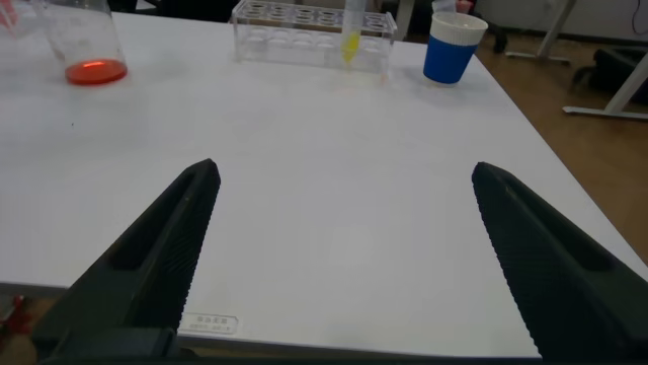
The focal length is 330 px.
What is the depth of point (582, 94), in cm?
230.8
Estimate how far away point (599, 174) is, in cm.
162.0
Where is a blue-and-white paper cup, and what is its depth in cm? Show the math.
Location: (458, 29)
Edges: (428, 44), (473, 52)
Size in pixels = √((473 - 428)² + (52 - 44)²) = 46 px
Actual size ≈ 6.4 cm
Distance from the camera = focal length × actual size / size in pixels = 330 × 6.4 / 46 = 45.9 cm
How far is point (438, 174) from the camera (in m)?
0.354
